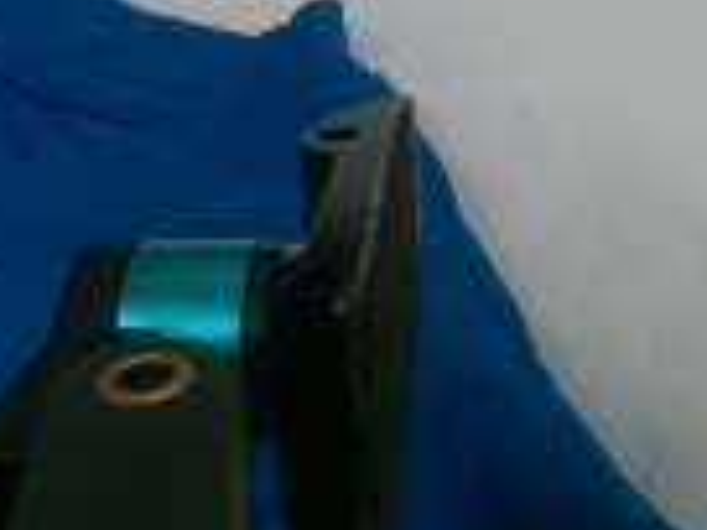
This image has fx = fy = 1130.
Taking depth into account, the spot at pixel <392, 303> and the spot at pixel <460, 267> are 0.06 m apart.
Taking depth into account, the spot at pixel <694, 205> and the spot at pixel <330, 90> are 0.05 m apart.
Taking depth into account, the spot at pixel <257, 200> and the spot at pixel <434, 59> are 0.04 m apart.
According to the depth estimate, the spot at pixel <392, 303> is 0.09 m from the camera.
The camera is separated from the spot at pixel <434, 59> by 0.18 m.
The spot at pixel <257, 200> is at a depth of 0.16 m.
